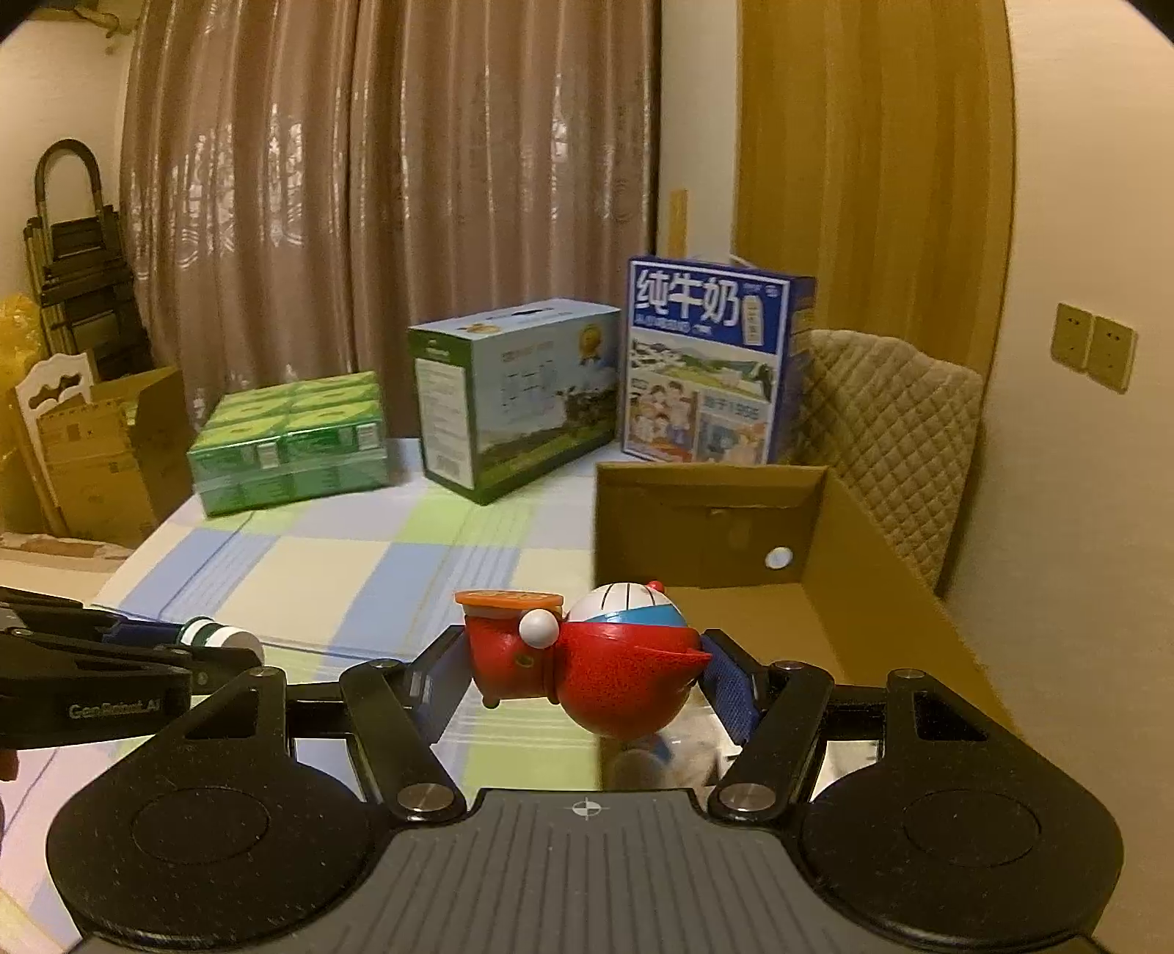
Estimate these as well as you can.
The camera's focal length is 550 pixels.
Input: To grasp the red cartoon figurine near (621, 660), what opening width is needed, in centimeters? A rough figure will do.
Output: 3
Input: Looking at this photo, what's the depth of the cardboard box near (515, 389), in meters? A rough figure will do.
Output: 0.62
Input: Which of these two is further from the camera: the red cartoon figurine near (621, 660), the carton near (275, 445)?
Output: carton
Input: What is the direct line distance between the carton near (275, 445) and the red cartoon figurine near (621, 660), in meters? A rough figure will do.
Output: 0.62
